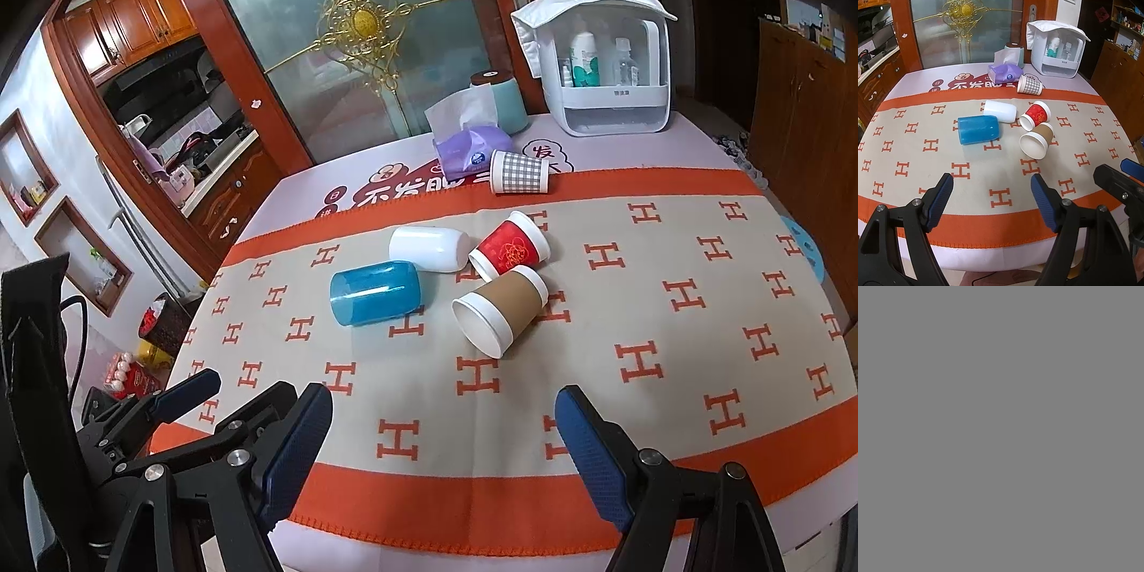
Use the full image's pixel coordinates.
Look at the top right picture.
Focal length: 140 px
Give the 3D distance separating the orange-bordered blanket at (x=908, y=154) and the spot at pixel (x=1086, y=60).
As the crow flies, the orange-bordered blanket at (x=908, y=154) to the spot at pixel (x=1086, y=60) is 3243 mm.
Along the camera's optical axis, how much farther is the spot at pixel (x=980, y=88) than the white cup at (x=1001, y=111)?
With the white cup at (x=1001, y=111) set to zero depth, the spot at pixel (x=980, y=88) sits at 151 mm.
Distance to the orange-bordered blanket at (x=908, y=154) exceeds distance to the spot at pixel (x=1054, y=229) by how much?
Compared with the spot at pixel (x=1054, y=229), the orange-bordered blanket at (x=908, y=154) is farther from the lens by 269 mm.
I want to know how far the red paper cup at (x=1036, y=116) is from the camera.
The range from the camera to the red paper cup at (x=1036, y=116) is 376 mm.
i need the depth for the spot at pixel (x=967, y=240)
In camera coordinates, the spot at pixel (x=967, y=240) has a depth of 232 mm.
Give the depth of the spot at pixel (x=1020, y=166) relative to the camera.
In this image, the depth of the spot at pixel (x=1020, y=166) is roughly 345 mm.
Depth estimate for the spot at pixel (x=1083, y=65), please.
Along the camera's viewing axis, the spot at pixel (x=1083, y=65) is 2229 mm out.
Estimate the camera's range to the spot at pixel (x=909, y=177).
From the viewpoint of this photo, the spot at pixel (x=909, y=177) is 298 mm away.
